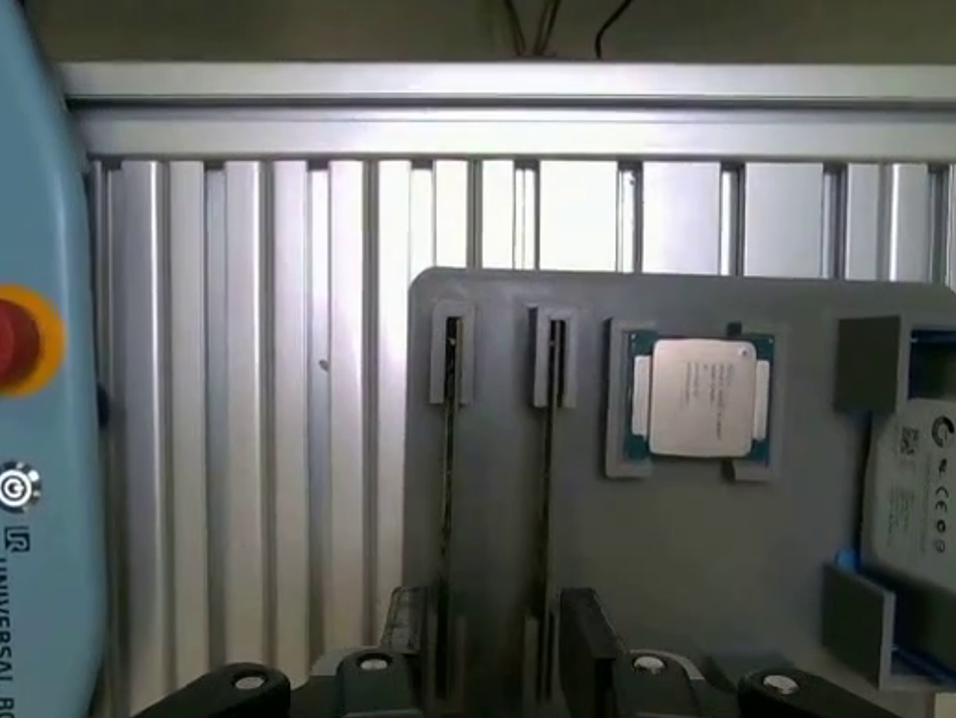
The real-world width of the processor chip located at (703, 378) is close to 4 centimeters.
From the lens, the processor chip located at (703, 378) is about 26 centimeters away.
